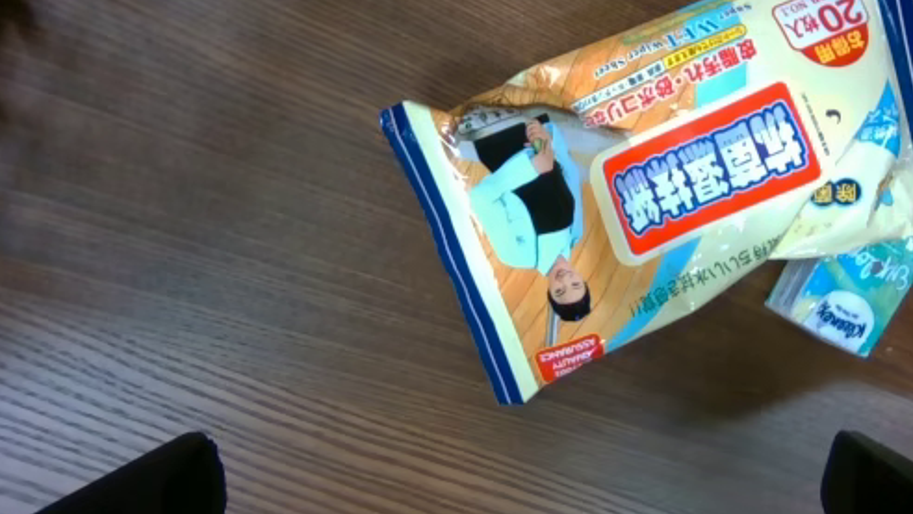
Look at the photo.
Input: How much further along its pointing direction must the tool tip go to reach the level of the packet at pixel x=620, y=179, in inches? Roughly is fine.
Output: About 6 in.
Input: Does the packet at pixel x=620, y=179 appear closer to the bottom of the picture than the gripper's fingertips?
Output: No.
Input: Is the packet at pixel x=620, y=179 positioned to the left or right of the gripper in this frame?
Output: From what I can see, right.
